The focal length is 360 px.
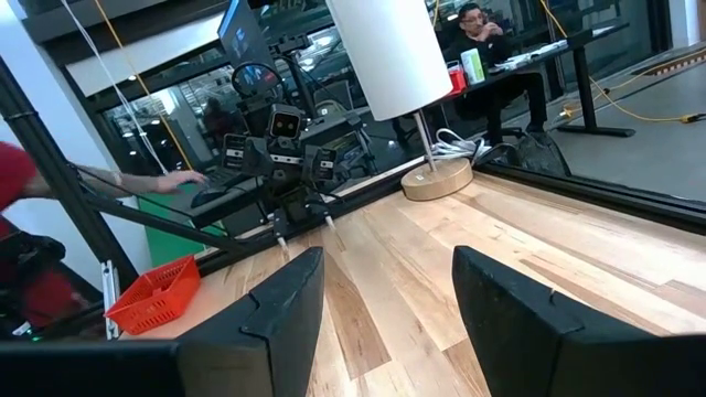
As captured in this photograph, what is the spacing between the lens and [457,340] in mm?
334

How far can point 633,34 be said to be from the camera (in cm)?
390.8

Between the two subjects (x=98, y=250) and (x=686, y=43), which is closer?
(x=98, y=250)

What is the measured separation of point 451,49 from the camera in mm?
2706

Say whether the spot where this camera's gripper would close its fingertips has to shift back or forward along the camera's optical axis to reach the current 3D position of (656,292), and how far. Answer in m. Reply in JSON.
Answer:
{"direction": "forward", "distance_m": 0.192}

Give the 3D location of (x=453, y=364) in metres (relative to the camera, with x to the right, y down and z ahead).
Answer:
(0.082, 0.145, 0.311)

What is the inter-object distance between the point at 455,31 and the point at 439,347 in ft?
9.343

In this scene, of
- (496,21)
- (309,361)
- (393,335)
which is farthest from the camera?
(496,21)

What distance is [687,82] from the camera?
3.258 m

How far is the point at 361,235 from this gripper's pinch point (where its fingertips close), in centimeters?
53.3

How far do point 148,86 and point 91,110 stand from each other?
1.848 ft

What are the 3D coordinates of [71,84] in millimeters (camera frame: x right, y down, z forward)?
(-2685, -1061, 3283)

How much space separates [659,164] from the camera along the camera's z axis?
2156 millimetres

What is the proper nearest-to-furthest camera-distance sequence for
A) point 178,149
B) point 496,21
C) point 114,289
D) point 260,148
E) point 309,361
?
point 309,361
point 260,148
point 114,289
point 496,21
point 178,149

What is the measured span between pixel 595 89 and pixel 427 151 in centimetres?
406.2

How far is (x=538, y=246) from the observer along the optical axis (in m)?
0.421

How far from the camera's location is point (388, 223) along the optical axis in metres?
0.649

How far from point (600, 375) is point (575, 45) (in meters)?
3.217

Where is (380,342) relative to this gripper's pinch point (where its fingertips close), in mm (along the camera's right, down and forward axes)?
(11, 131, 261)

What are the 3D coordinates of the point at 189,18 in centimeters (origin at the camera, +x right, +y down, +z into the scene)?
(-171.9, -181.7, 356.5)

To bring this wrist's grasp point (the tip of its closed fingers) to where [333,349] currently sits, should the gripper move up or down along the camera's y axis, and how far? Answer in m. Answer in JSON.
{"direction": "down", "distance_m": 0.145}

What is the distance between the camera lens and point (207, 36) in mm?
3656

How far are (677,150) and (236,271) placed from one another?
2.765 meters

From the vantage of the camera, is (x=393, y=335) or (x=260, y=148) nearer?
(x=393, y=335)

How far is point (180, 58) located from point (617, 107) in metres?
4.291

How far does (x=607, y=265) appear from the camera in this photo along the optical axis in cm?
35.2

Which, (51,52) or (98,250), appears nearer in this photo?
(98,250)
